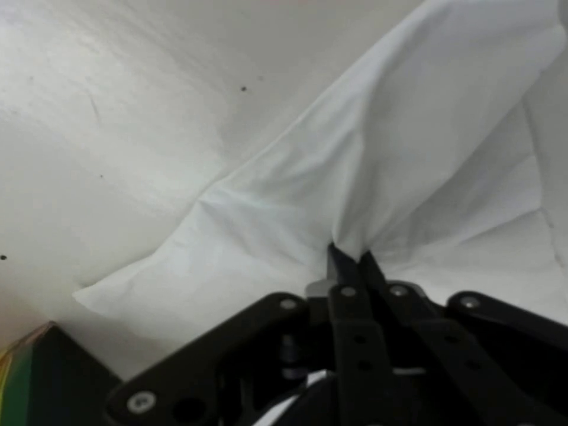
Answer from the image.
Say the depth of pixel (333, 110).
roughly 14.0 cm
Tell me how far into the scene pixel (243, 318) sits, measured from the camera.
roughly 11.3 cm
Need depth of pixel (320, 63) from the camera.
roughly 13.7 cm
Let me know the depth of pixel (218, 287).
roughly 18.2 cm
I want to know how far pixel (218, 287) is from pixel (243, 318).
roughly 7.2 cm
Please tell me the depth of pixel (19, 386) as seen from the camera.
roughly 16.7 cm
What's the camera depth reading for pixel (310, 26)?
roughly 13.2 cm
